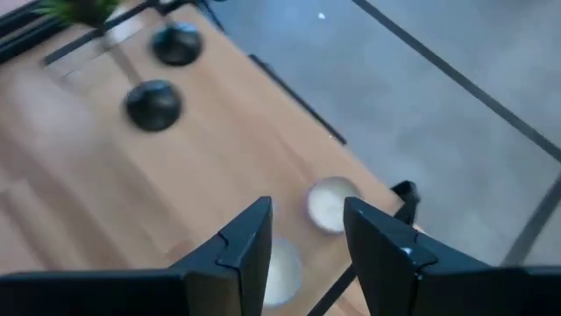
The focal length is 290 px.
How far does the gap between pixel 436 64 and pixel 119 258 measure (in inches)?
73.23

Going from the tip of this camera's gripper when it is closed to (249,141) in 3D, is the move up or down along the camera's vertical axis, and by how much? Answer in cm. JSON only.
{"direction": "up", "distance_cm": 3.9}

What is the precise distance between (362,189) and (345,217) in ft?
0.79

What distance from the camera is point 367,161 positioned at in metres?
1.44

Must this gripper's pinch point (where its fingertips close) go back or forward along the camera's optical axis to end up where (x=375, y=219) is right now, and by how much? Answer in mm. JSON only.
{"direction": "back", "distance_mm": 26}

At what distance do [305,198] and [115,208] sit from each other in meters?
0.32

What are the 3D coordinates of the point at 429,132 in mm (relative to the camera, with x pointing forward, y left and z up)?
(1523, -774, 141)

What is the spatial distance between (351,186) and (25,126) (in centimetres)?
55.4

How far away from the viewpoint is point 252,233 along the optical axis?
0.241 ft

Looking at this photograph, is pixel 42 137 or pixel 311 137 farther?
pixel 42 137

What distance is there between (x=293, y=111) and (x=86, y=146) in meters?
0.37

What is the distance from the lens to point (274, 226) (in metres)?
0.31

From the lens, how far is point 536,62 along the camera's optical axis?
1757 millimetres

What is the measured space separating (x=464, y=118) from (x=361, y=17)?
86.7cm

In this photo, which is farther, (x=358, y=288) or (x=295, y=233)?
(x=358, y=288)

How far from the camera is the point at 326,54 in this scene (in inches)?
64.82

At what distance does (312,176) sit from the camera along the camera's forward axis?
0.33 m

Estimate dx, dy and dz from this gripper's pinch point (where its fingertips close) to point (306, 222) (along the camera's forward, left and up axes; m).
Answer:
(0.206, -0.012, -0.053)

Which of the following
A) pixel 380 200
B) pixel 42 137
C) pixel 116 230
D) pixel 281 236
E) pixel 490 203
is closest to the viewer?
pixel 281 236

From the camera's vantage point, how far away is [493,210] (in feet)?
4.58

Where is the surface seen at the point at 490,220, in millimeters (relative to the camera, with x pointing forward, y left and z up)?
(1377, -1005, -307)

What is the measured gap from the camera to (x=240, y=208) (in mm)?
316

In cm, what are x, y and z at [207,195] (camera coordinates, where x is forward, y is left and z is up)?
(31.8, 8.8, -4.1)

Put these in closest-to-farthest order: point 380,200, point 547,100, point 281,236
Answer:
point 281,236 < point 380,200 < point 547,100

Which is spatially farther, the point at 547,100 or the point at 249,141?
the point at 547,100

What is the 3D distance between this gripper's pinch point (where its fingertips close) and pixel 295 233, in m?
0.21

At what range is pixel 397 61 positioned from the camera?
167.3 cm
